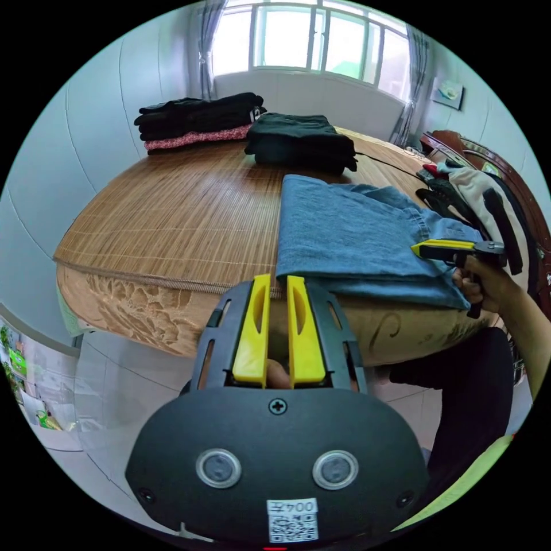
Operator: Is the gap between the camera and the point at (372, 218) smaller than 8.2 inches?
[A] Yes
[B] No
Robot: B
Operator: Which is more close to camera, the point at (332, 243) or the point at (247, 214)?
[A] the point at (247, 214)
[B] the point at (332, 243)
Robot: B
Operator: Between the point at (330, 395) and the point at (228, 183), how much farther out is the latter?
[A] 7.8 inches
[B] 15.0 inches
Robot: B
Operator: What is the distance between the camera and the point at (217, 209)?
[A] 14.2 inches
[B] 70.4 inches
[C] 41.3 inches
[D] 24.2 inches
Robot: A
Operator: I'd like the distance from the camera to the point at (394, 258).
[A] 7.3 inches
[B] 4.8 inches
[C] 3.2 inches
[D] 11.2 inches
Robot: D
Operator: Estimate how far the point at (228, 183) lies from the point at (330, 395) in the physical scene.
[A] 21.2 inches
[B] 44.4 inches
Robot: A
